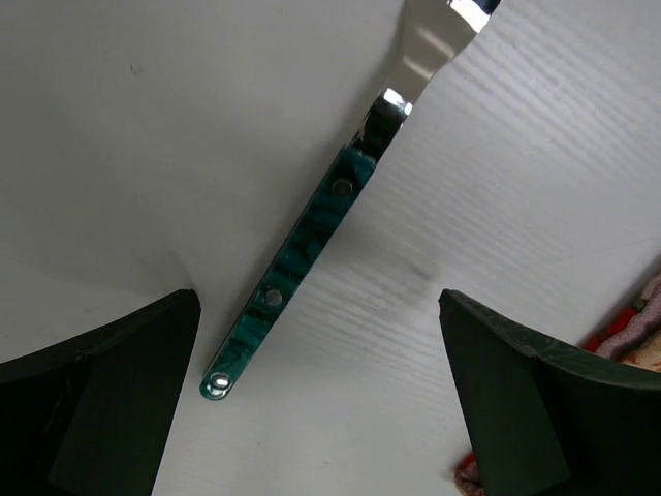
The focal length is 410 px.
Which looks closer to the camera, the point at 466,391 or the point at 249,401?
the point at 466,391

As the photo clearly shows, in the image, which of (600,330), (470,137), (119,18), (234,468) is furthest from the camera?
(234,468)

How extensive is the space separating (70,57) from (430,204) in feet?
0.40

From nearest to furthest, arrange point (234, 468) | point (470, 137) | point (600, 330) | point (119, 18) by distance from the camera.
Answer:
point (119, 18) → point (470, 137) → point (600, 330) → point (234, 468)

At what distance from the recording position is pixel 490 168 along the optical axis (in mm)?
139

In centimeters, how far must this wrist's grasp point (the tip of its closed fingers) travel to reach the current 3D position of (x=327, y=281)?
0.8

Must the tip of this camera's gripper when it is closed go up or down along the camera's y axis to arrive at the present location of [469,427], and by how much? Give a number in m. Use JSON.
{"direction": "down", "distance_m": 0.036}

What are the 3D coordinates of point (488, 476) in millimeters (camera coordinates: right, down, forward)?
(41, 59, 107)

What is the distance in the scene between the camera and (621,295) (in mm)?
166

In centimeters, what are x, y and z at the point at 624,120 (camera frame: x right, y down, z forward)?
(9.8, -4.5, 13.5)

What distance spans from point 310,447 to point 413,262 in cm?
10.7

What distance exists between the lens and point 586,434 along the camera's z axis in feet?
0.21

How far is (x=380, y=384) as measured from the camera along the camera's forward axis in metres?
0.18

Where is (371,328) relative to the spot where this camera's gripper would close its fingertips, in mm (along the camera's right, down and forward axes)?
(21, 14, 15)

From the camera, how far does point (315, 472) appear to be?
20.2cm

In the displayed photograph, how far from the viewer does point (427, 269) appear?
0.15 metres

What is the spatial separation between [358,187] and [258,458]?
5.62 inches

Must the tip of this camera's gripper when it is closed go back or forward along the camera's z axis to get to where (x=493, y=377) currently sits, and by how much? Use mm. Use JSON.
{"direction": "back", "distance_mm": 47}

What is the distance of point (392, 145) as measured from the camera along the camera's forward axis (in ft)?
0.44

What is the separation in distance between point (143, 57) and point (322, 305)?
102 millimetres

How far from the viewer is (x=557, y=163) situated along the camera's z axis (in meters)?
0.14

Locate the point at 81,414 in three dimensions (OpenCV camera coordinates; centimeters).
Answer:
(-5.1, 3.3, 8.2)

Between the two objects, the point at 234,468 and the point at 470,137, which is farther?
the point at 234,468

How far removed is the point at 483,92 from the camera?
12.8cm

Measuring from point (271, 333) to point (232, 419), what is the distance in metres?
0.05

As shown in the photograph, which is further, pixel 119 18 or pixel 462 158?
pixel 462 158

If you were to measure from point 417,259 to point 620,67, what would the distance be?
0.09 m
